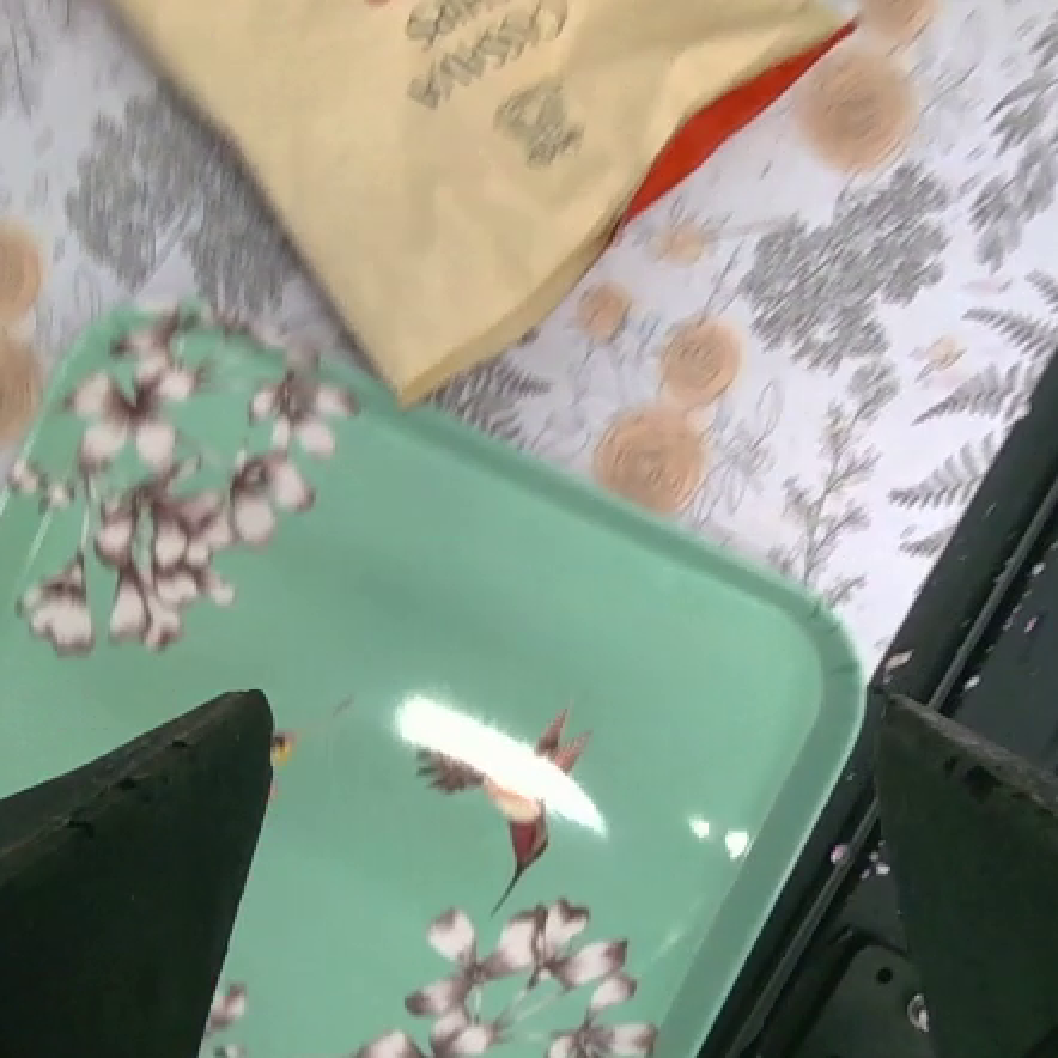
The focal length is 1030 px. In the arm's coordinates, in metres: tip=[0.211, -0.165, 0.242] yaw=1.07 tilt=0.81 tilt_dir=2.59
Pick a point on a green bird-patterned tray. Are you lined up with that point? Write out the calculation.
Green bird-patterned tray: at (563, 692)
Going straight down, the gripper lands at: (539, 597)
Gap right in the image ~ 0.009 m
Gap up in the image ~ -0.035 m
Image right, in the arm's axes = (cos(yaw), sin(yaw)) = (cos(1.07), sin(1.07)) = (0.480, 0.877)
Image up, in the arm's axes = (-sin(yaw), cos(yaw)) = (-0.877, 0.480)
Move = gap right * image right + gap up * image up = 0.009 * (0.480, 0.877) + (-0.035) * (-0.877, 0.480) = (0.035, -0.009) m
New position = tip + move = (0.211, -0.165) + (0.035, -0.009) = (0.246, -0.174) m
Length of the move = sqrt(0.035**2 + (-0.009)**2) = 0.036 m
Lined up (within 0.02 m)? 0.036 >= 0.02, so no
